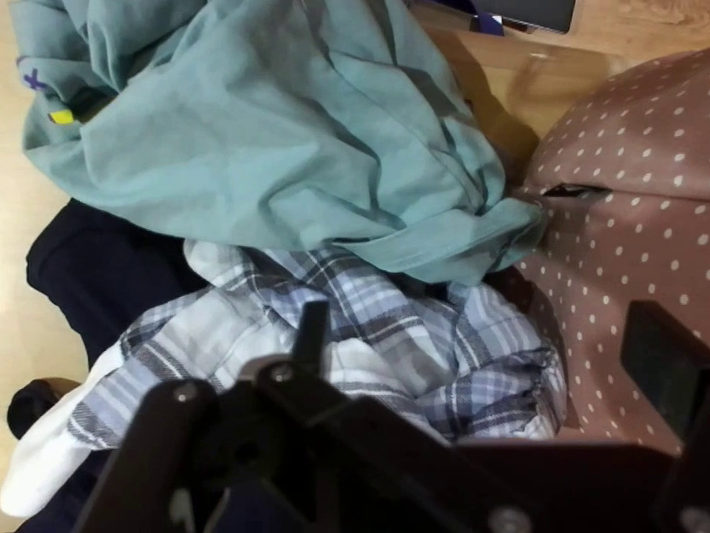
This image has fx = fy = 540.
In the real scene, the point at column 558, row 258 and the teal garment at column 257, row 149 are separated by 19 centimeters, point to point.
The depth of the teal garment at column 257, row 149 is 29 centimeters.
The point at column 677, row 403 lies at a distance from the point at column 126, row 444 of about 12 centimeters.
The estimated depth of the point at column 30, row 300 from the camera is 38 centimeters.
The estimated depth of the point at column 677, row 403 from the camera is 13 centimeters.
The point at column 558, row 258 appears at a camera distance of 33 centimeters.
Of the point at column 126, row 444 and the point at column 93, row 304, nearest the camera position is the point at column 126, row 444.
